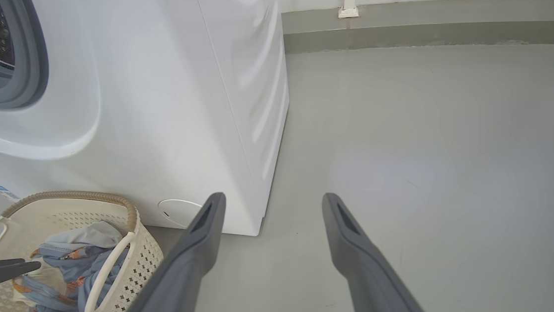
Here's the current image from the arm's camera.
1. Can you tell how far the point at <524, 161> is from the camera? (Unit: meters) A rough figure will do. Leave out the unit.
0.47
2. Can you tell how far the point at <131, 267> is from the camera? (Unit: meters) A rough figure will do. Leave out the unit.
0.31
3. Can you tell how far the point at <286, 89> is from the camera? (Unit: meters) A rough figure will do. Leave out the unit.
0.64
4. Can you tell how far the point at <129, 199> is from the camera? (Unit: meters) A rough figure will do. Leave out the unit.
0.38
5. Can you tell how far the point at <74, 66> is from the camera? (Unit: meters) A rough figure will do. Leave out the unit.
0.23
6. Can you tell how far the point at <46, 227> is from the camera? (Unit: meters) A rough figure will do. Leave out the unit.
0.42
